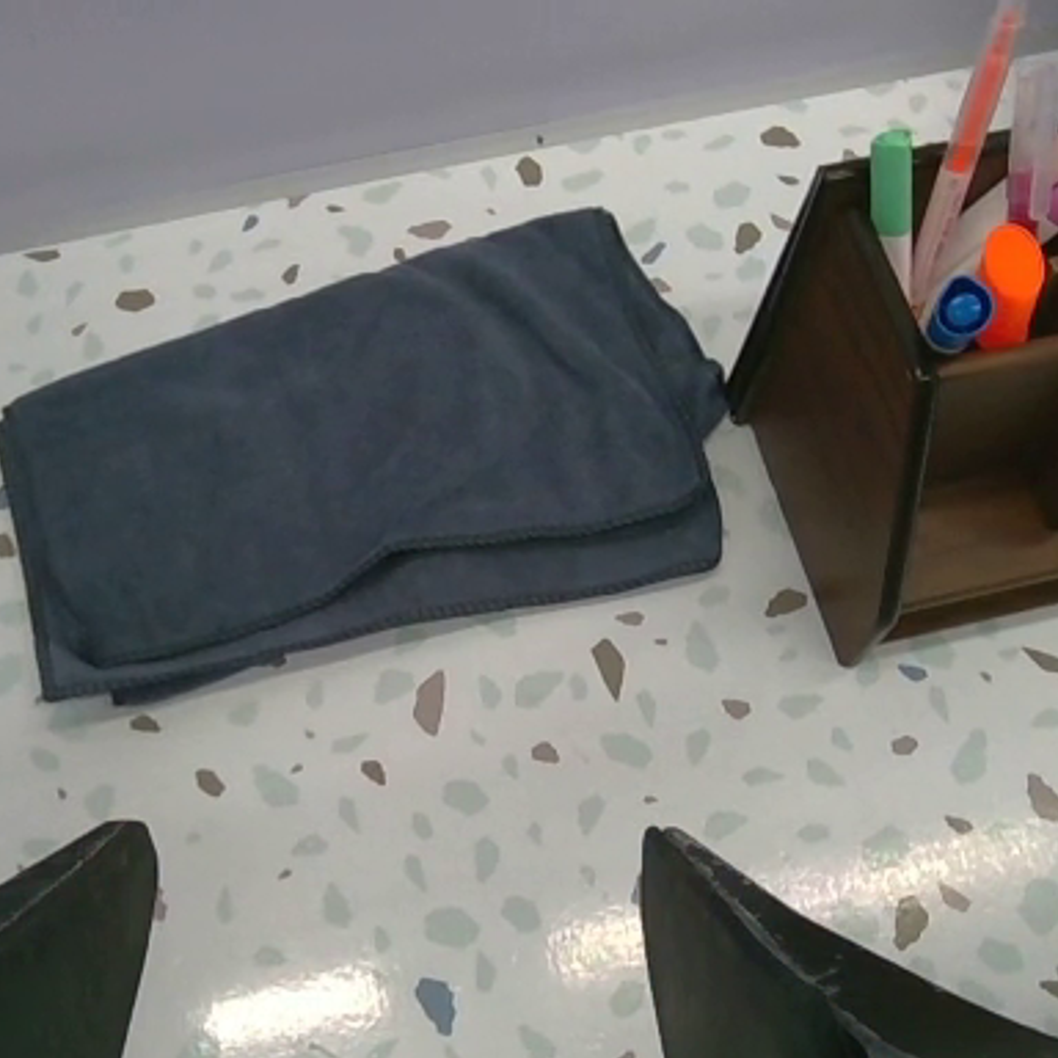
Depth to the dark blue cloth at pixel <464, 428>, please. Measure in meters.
Approximately 0.467 m.
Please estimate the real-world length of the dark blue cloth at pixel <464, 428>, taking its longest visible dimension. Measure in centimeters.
Approximately 31.4 cm.
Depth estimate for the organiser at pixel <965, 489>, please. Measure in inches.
Approximately 16.0 in.
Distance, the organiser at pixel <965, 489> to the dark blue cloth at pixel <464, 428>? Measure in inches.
Approximately 8.0 in.
